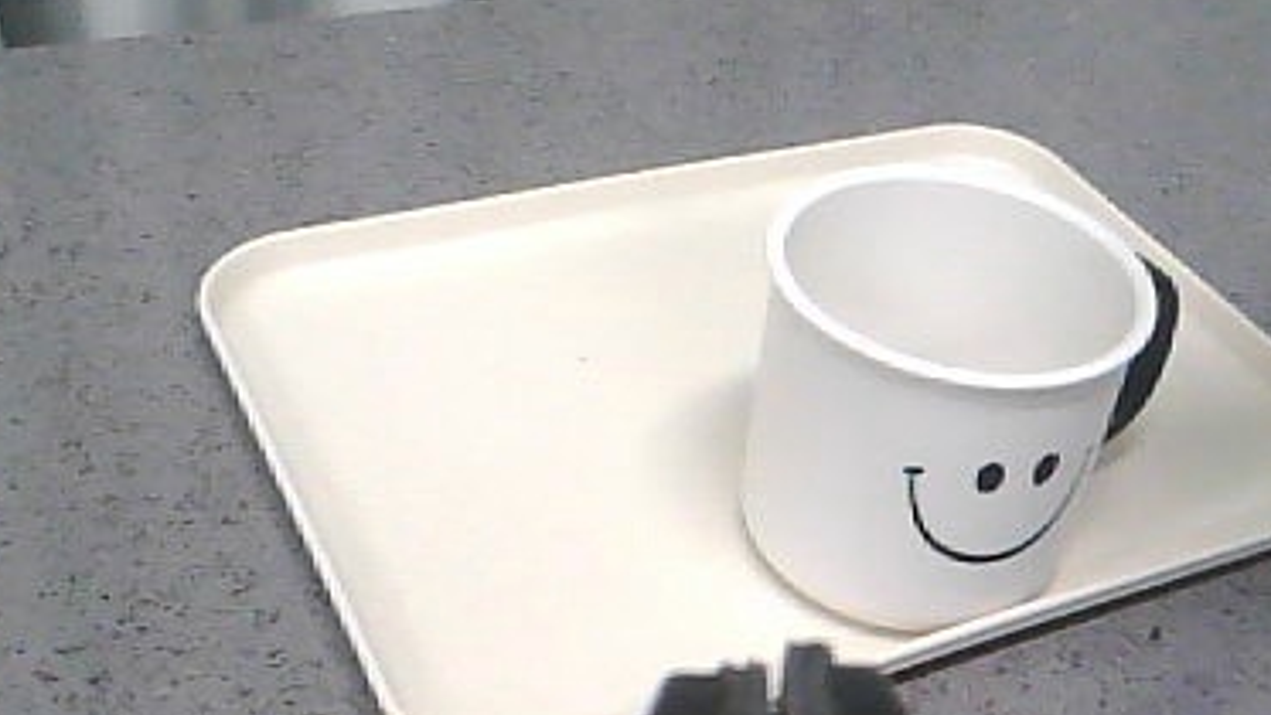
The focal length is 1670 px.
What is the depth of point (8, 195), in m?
0.522
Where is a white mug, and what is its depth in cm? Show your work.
Pixel: (966, 331)
Endpoints: (914, 627), (989, 177)
Size in pixels = √((989 − 914)² + (627 − 177)²) = 456 px
Physical size ≈ 11.7 cm
Depth = focal length × physical size / size in pixels = 1670 × 11.7 / 456 = 42.8 cm
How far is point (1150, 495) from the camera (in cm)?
47.7
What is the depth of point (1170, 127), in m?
0.670
